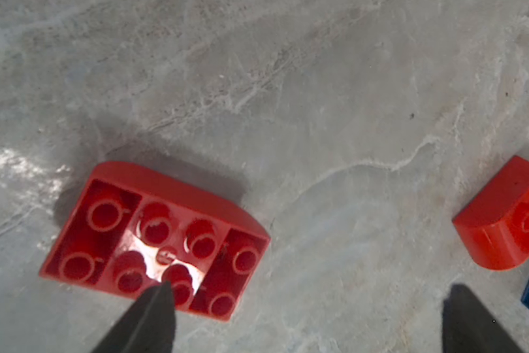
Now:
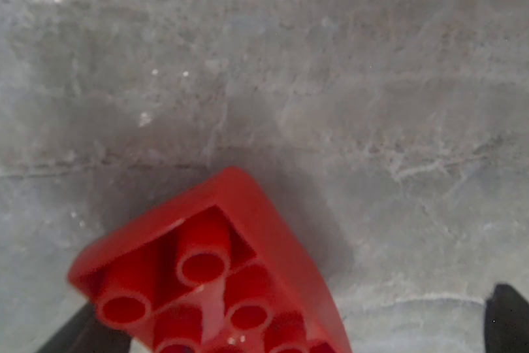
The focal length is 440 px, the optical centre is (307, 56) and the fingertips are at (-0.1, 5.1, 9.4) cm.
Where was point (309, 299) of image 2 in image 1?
[211, 210]
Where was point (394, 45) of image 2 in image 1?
[174, 34]
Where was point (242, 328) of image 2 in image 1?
[159, 243]
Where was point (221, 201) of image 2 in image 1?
[98, 175]
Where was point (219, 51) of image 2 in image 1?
[71, 95]
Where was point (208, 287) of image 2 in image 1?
[129, 232]
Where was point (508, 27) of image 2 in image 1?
out of view
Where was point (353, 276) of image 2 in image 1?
[255, 191]
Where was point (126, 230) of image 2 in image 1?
[62, 229]
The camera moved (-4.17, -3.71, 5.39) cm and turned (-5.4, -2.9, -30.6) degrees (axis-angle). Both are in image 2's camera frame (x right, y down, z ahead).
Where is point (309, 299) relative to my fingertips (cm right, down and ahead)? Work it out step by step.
Match in image 1: (211, 210)
Lens distortion: small
With the camera's turn undone = (211, 210) rotated by (5.4, 2.9, 30.6) degrees = (183, 104)
Disparity in y = 104 - 299 = -195 px
Pixels from centre = 104 - 56 = 48 px
Depth = (focal length * move down - pixels from centre * move ahead) / disparity = (440 * (-3.71) - 48 * 5.39) / (-195) = (-1632.4 - 258.72) / (-195) = -1891.12 / (-195) = 9.7 cm
Right of the camera ≈ 0.1 cm
Down from the camera ≈ 5.0 cm
From the fingertips = (right, down, depth) - fingertips = (0.1, 5.0, 9.7) - (-0.1, 5.1, 9.4) = (0.2, -0.1, 0.3) cm
Between the fingers? yes
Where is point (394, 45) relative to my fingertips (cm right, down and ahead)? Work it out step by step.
Match in image 1: (174, 34)
Lens distortion: small
With the camera's turn undone = (174, 34) rotated by (5.4, 2.9, 30.6) degrees = (236, -65)
Disparity in x = 236 - 394 = -158 px
Pixels from centre = 236 - 307 = -71 px
Depth = (focal length * move right - pixels from centre * move ahead) / disparity = (440 * (-4.17) - (-71) * 5.39) / (-158) = (-1834.8 - (-382.69)) / (-158) = -1452.11 / (-158) = 9.2 cm
Right of the camera = (x - centre x) * depth / focal length = (394 - 307) * 9.2 / 440 = 1.8 cm
Down from the camera = (y - centre y) * depth / focal length = (45 - 56) * 9.2 / 440 = -0.2 cm
From the fingertips = (right, down, depth) - fingertips = (1.8, -0.2, 9.2) - (-0.1, 5.1, 9.4) = (1.9, -5.3, -0.2) cm
Between the fingers? no
